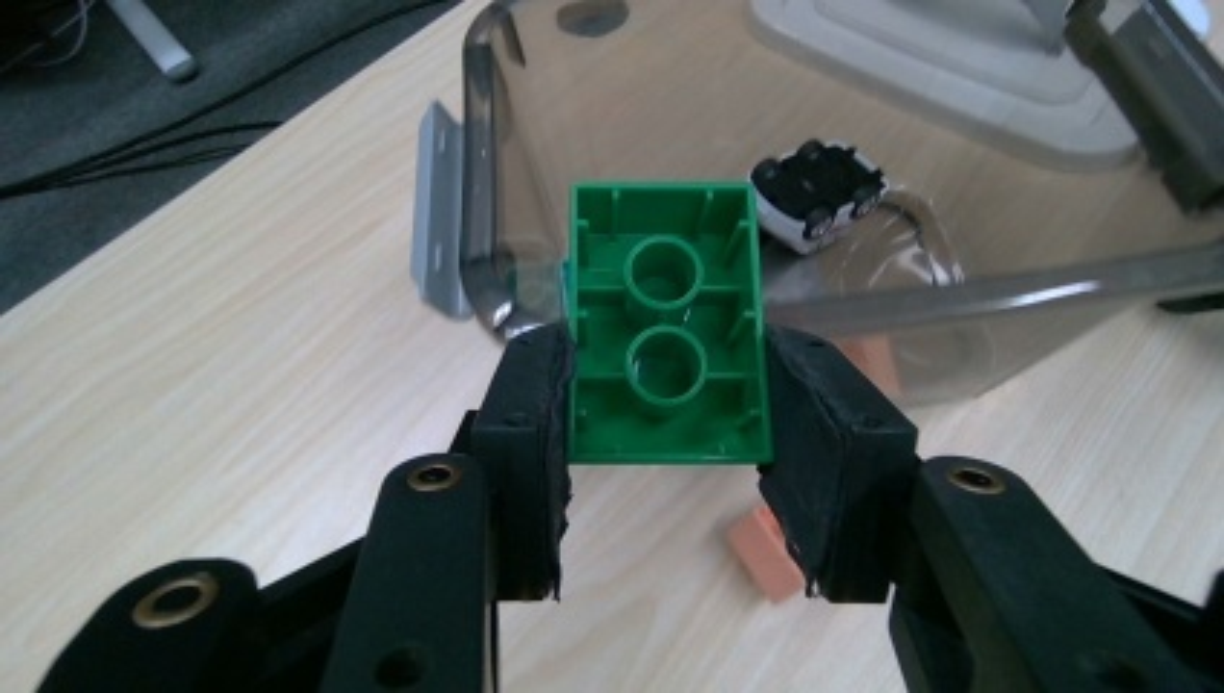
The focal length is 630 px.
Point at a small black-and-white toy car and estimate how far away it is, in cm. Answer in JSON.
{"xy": [818, 192], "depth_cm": 28.4}
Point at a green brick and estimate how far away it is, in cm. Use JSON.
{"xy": [665, 339], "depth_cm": 10.4}
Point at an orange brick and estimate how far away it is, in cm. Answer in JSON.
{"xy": [766, 555], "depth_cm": 23.0}
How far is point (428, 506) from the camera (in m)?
0.067
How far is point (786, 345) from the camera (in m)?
0.099
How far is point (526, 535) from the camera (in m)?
0.078
